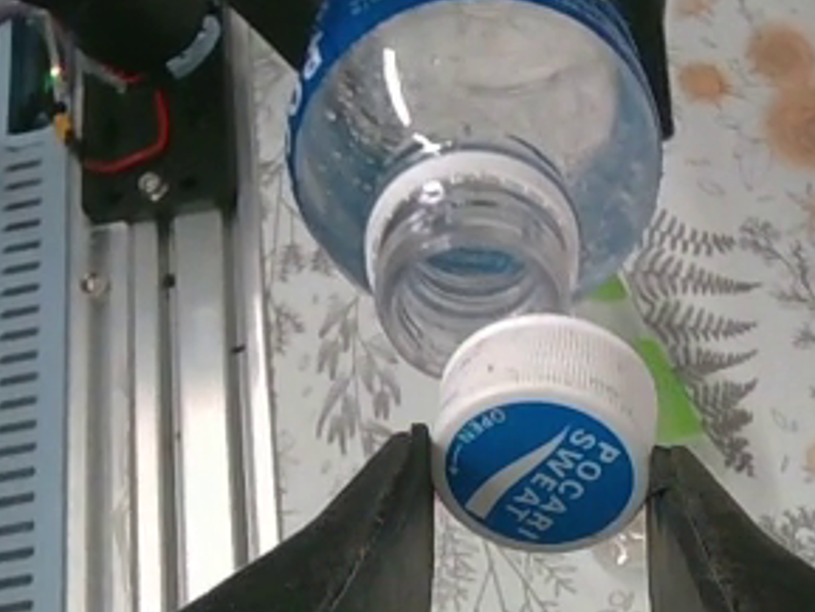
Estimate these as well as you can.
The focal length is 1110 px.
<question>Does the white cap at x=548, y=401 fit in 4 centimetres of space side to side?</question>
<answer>Yes.</answer>
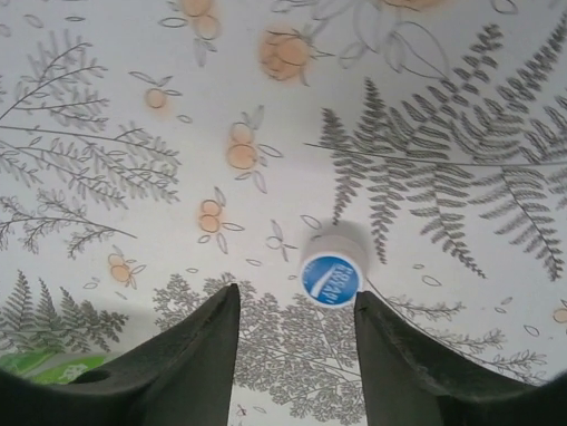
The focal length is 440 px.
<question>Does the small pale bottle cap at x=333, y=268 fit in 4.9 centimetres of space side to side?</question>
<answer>Yes.</answer>
